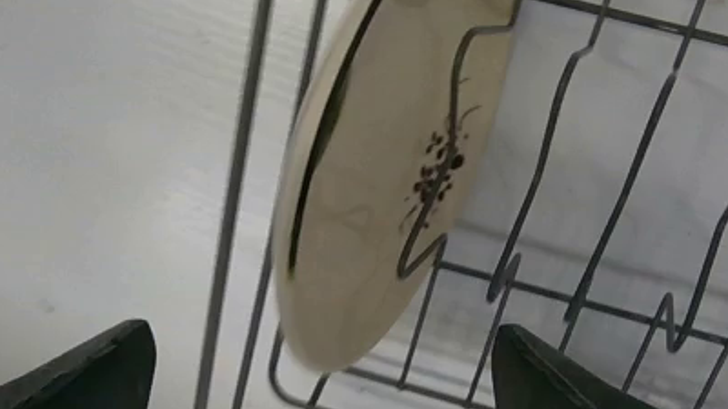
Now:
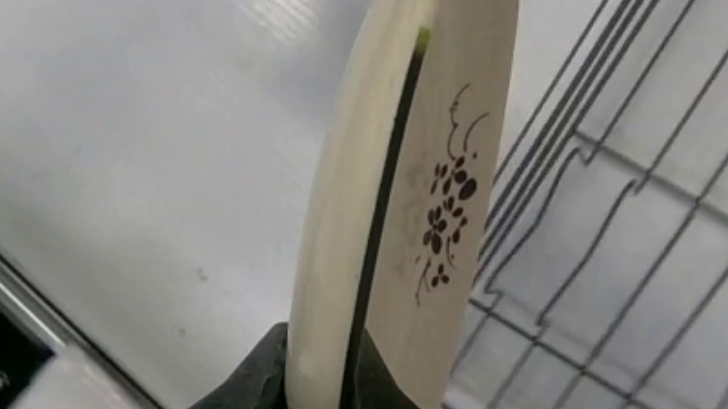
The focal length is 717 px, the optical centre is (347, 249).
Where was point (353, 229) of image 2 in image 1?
moved
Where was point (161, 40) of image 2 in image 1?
out of view
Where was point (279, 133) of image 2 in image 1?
[56, 101]
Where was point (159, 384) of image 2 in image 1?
out of view
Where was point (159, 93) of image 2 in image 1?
out of view
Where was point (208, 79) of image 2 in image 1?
out of view
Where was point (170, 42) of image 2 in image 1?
out of view
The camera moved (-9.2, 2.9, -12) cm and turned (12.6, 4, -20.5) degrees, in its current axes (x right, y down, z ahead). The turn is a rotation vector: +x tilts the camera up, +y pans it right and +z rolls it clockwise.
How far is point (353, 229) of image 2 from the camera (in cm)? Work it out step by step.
In image 1: it moved, so can't triangulate
Depth ≈ 9.8 cm
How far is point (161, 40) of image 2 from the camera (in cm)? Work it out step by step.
In image 1: out of view, so can't triangulate
Depth ≈ 45.4 cm
